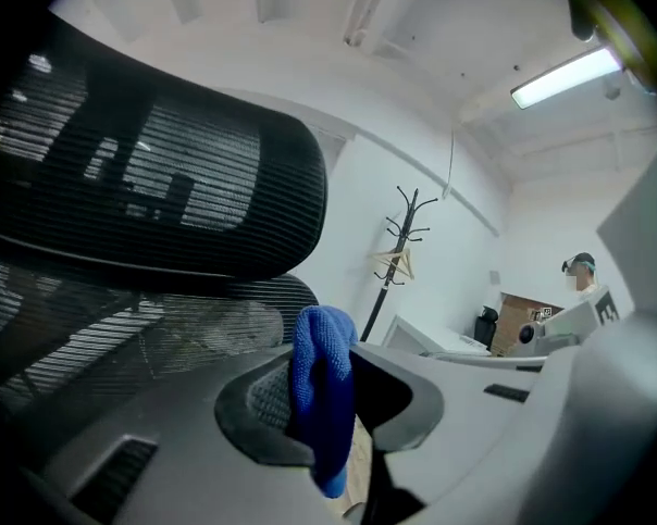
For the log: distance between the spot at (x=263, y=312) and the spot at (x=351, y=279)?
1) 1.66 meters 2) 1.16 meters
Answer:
2
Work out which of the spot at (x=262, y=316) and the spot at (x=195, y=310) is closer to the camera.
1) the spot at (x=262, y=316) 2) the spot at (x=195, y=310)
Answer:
2
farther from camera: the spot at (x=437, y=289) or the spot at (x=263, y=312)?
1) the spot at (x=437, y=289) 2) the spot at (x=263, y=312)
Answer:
1
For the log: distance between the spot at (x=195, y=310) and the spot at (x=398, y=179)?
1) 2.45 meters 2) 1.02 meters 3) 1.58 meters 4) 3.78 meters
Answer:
3
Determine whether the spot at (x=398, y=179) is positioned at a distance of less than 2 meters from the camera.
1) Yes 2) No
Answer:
1
